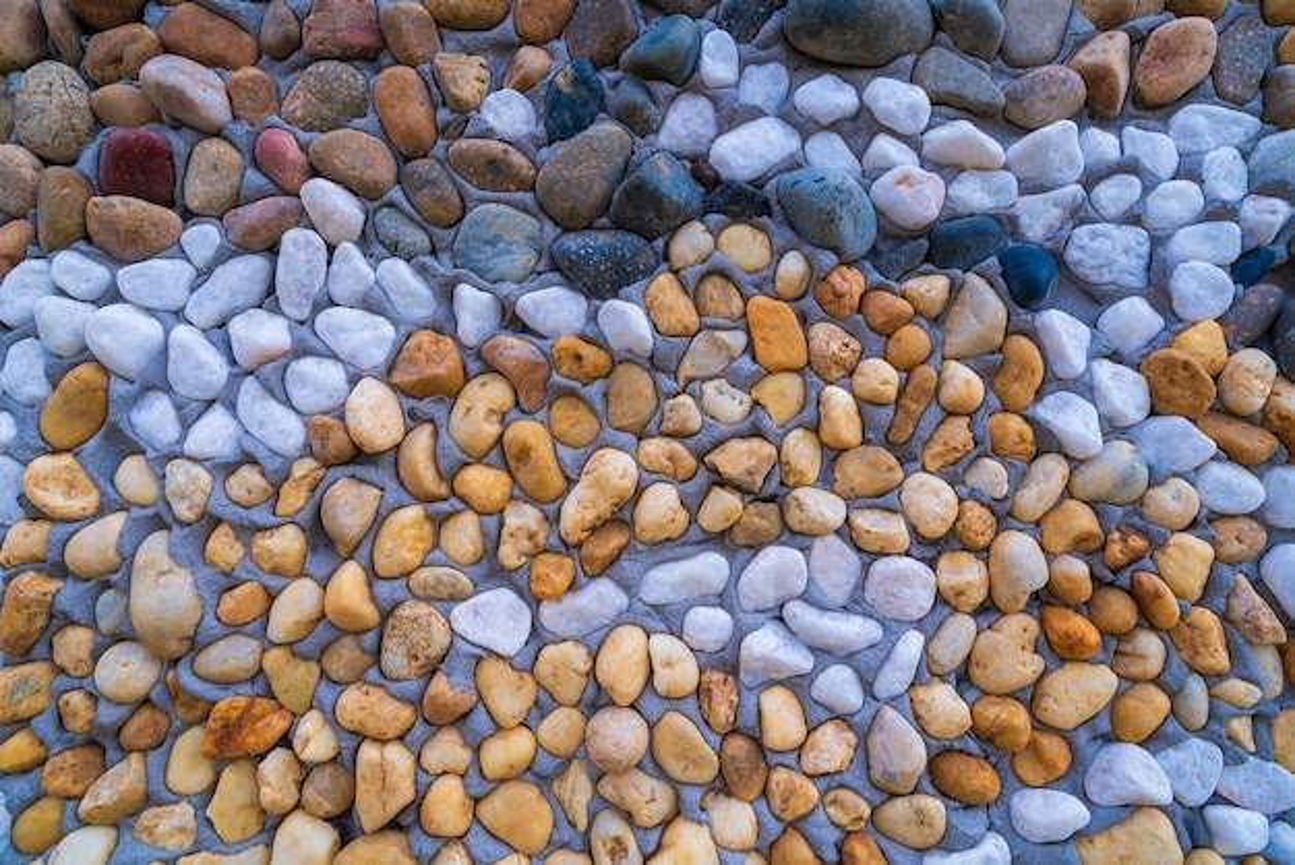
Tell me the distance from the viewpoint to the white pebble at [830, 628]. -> 589 mm
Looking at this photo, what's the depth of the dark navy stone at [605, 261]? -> 602 mm
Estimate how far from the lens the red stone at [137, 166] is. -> 612 mm
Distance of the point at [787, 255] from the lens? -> 606 mm
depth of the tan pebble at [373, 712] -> 582 mm
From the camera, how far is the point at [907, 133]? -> 618 mm
